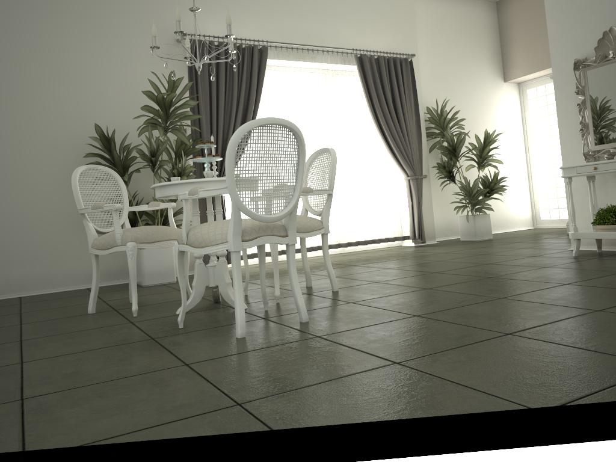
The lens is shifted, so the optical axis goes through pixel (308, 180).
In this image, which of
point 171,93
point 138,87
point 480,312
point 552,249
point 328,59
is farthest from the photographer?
point 328,59

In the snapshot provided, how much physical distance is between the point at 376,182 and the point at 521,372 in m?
5.36

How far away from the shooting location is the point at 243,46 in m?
6.42

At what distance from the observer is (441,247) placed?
6.73 meters

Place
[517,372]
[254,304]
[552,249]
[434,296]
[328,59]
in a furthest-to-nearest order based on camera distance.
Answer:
[328,59] > [552,249] > [254,304] > [434,296] > [517,372]

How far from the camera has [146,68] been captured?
5831 millimetres

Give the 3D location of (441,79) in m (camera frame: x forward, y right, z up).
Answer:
(8.32, 2.10, 1.59)

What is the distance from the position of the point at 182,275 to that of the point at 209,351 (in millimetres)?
677

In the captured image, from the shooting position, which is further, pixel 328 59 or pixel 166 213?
pixel 328 59

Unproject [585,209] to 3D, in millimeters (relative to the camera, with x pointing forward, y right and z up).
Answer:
(5134, 2678, -273)

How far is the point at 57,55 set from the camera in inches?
213

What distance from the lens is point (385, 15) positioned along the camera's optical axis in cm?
751

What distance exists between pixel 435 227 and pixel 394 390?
6.54 metres

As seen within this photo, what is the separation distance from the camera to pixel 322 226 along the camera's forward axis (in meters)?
3.79

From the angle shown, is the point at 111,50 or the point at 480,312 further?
the point at 111,50

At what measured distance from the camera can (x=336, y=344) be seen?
89.8 inches

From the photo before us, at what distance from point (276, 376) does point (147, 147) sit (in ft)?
11.7

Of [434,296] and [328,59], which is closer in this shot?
[434,296]

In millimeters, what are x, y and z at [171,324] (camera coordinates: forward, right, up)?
(3034, -778, -821)

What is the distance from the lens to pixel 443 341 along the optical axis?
86.1 inches

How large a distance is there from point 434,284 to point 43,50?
4.41 meters

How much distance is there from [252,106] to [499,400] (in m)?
4.96

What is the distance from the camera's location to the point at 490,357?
75.3 inches
